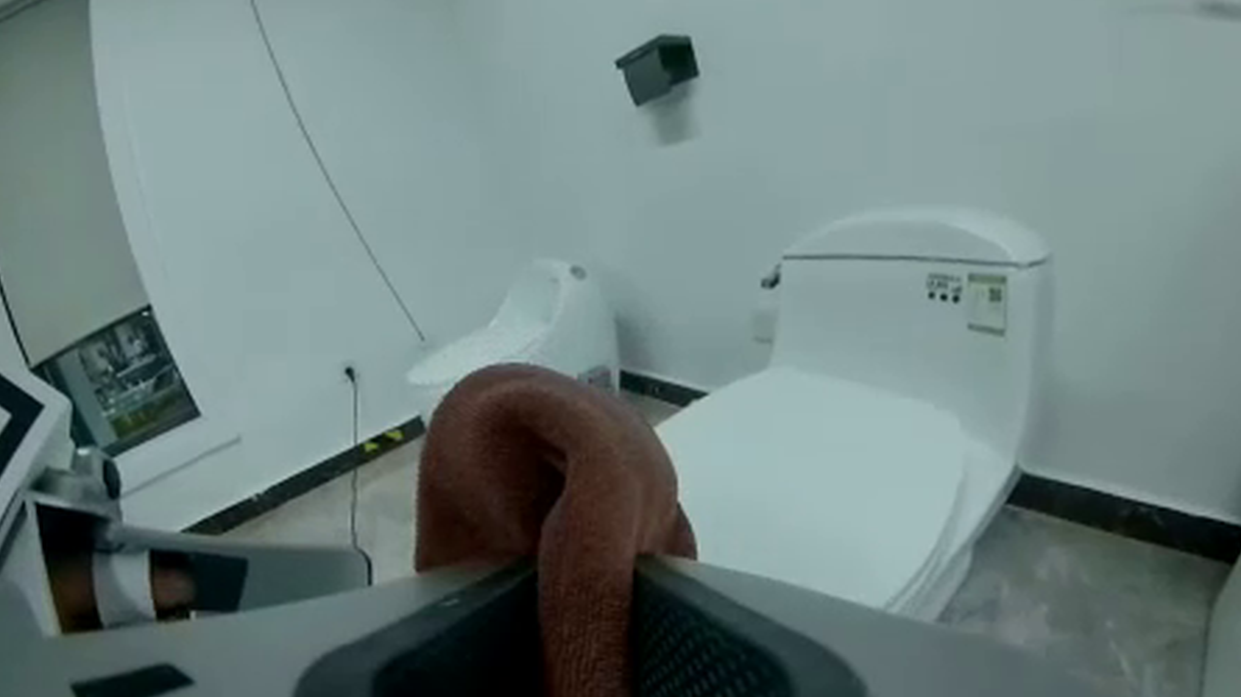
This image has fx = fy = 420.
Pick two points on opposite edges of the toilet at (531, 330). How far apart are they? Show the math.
Real size ≈ 53.5 cm
Edge pixels: (447, 344), (612, 317)
Size in pixels = √((612 - 447)² + (344 - 317)²) = 167 px
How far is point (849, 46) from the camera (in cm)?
64.1
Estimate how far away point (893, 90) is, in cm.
61.7
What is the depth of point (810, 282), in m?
0.61
